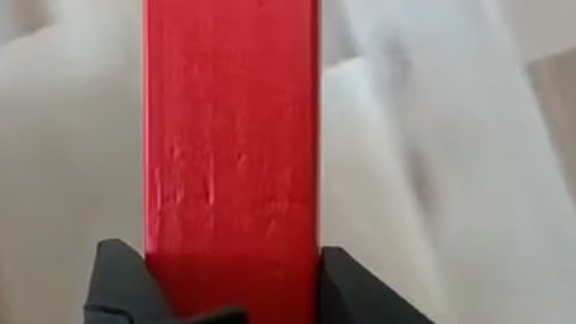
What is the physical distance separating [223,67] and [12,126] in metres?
0.132

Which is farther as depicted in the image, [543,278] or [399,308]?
[543,278]

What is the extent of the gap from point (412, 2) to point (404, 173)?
5.3cm

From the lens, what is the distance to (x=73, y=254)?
18.8 cm

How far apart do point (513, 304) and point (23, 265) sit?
0.498ft

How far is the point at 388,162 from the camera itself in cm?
18.3

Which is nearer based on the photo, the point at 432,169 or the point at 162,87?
the point at 162,87

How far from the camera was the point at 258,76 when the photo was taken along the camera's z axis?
0.292 feet

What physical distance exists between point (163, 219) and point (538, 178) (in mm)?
127

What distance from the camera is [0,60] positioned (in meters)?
0.196

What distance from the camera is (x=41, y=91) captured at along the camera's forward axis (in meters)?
0.194

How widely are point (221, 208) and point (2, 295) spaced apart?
5.22 inches

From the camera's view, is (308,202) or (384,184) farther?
(384,184)

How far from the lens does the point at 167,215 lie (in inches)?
3.59

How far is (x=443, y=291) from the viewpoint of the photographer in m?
0.178

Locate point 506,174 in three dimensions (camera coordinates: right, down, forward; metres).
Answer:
(0.064, 0.004, 0.180)

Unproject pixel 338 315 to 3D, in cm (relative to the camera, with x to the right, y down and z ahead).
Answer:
(0.7, 2.1, 8.3)

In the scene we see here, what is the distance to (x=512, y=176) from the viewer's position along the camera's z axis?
180 mm

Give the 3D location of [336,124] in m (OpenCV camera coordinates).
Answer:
(0.014, -0.011, 0.185)

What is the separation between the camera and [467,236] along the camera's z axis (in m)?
0.179

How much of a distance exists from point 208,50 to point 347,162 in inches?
3.95
